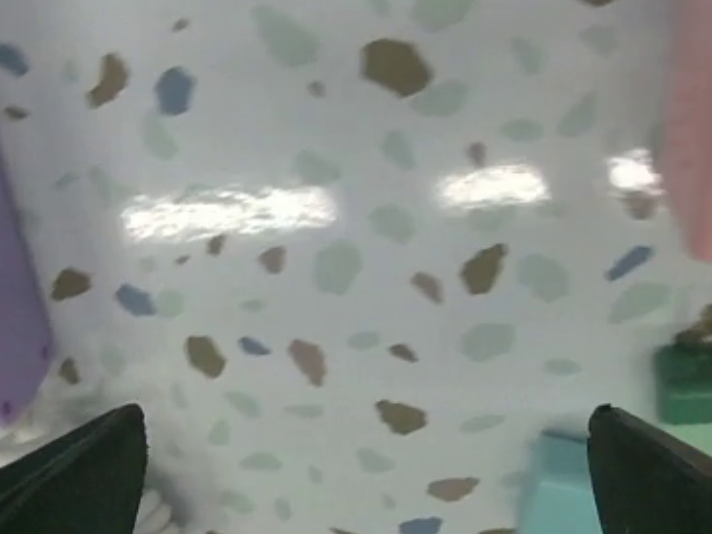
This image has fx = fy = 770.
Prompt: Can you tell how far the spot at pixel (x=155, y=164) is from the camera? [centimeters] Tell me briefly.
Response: Seen from the camera, the spot at pixel (x=155, y=164) lies at a depth of 26.0cm.

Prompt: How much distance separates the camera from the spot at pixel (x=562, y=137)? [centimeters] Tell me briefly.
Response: The estimated depth of the spot at pixel (x=562, y=137) from the camera is 23.0cm.

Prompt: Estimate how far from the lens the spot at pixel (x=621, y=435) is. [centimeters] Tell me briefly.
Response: The estimated depth of the spot at pixel (x=621, y=435) from the camera is 12.9cm.

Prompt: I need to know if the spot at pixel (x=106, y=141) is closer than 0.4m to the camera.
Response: yes

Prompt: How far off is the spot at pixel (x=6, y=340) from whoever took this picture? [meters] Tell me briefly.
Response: The distance from the camera to the spot at pixel (x=6, y=340) is 0.264m.

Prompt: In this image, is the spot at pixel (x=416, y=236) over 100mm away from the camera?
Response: yes

